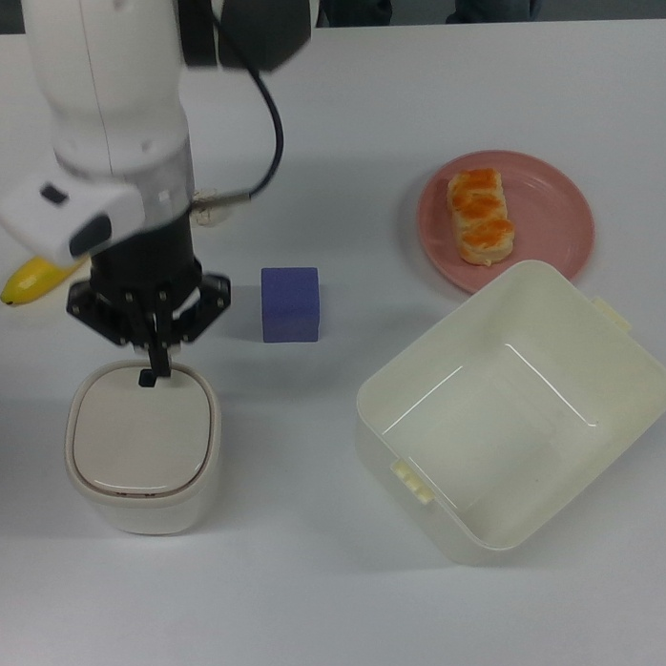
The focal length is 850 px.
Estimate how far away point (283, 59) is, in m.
0.568
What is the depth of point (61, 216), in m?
0.521
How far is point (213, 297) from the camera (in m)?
0.651
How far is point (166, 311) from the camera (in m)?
0.645
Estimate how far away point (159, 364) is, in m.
0.709
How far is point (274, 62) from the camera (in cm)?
56.9
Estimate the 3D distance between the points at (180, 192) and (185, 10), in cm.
11.2
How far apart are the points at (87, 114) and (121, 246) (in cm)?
10.5
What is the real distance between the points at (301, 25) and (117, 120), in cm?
14.2
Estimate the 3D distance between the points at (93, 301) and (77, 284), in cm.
1.9
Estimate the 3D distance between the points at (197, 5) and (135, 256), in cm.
16.6
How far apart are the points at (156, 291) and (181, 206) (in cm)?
9.1
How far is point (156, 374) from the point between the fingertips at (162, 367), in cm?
1.3
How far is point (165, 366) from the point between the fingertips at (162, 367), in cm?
1.8
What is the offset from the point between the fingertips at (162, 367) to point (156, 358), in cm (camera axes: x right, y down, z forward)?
-0.2, -0.8, -2.0
